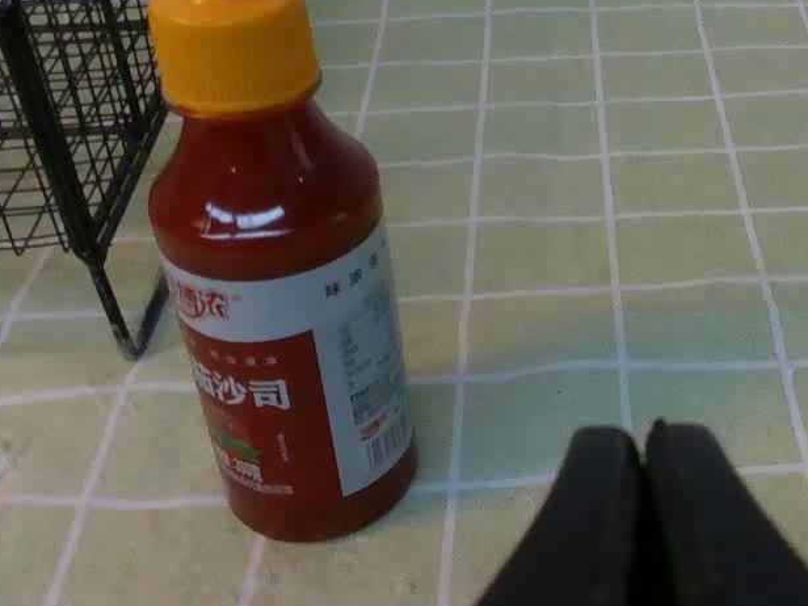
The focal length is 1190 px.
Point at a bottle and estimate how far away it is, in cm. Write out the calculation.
Location: (280, 236)
Opposite edges: (150, 220), (375, 161)
Size in pixels = sqrt((375 - 150)^2 + (220 - 161)^2) = 233 px
Physical size ≈ 5.1 cm
Distance = focal length * physical size / size in pixels = 1190 * 5.1 / 233 = 26.0 cm
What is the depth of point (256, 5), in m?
0.241
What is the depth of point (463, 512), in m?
0.312
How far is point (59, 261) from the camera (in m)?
0.401
